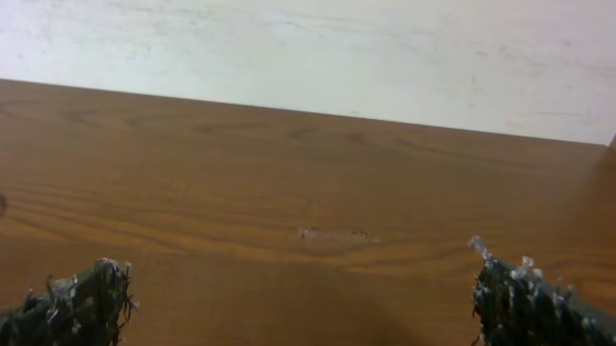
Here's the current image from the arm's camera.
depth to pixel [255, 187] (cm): 41.5
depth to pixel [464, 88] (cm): 60.2
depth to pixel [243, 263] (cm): 31.7
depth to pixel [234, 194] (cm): 39.9
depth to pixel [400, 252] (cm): 35.6
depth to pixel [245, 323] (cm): 26.9
